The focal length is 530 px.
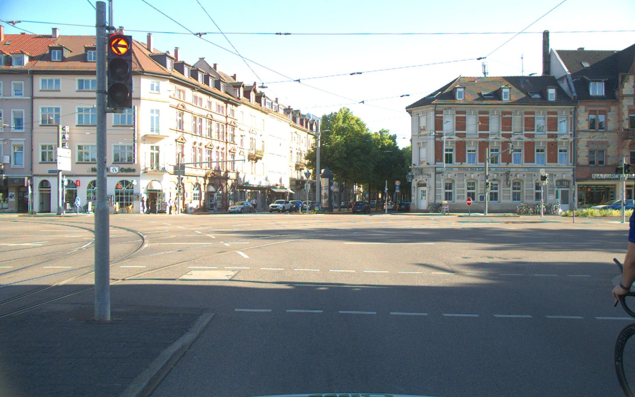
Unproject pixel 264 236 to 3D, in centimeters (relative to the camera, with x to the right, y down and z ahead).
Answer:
(-206, 139, 1871)

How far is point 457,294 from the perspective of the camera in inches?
335

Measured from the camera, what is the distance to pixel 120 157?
5730 cm

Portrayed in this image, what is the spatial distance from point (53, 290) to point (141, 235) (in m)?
12.0

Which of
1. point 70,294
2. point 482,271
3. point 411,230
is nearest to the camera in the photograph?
point 70,294

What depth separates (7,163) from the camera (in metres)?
56.8

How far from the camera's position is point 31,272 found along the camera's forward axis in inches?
393

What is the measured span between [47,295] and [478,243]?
13048mm

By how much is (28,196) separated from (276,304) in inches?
2321

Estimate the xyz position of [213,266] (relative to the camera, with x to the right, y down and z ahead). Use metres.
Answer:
(-2.20, 1.37, 10.73)

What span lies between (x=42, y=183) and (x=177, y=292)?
57447mm

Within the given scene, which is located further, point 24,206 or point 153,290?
point 24,206

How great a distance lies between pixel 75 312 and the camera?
660cm

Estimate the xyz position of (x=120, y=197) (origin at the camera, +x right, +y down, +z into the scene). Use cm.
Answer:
(-2165, 21, 5731)

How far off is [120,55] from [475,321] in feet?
17.1

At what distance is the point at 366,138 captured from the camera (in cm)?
6934

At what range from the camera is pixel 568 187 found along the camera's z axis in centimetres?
5839

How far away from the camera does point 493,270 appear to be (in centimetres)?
1129

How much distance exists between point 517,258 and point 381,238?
5.92m

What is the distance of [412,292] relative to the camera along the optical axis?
8.45 m

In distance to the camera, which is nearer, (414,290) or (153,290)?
(153,290)

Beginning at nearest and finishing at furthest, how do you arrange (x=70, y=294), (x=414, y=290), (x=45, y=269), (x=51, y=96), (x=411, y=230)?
(x=70, y=294) → (x=414, y=290) → (x=45, y=269) → (x=411, y=230) → (x=51, y=96)
